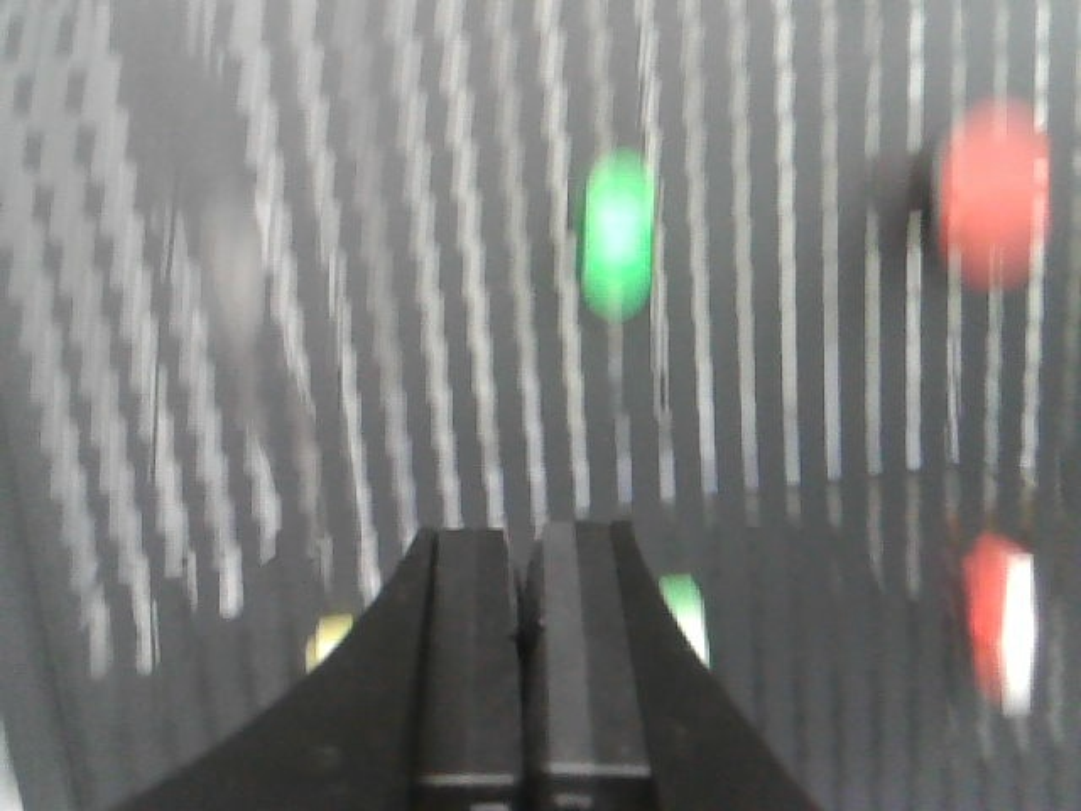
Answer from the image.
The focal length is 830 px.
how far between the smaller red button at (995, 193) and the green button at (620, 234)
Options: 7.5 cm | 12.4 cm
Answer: 12.4 cm
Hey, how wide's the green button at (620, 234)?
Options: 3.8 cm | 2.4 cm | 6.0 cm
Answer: 2.4 cm
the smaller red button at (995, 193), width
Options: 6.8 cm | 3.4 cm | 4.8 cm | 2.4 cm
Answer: 3.4 cm
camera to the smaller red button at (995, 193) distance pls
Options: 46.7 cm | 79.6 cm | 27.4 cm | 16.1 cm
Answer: 27.4 cm
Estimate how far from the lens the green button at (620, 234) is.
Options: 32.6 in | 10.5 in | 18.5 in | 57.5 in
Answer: 10.5 in
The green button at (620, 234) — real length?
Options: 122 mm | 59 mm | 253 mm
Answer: 59 mm
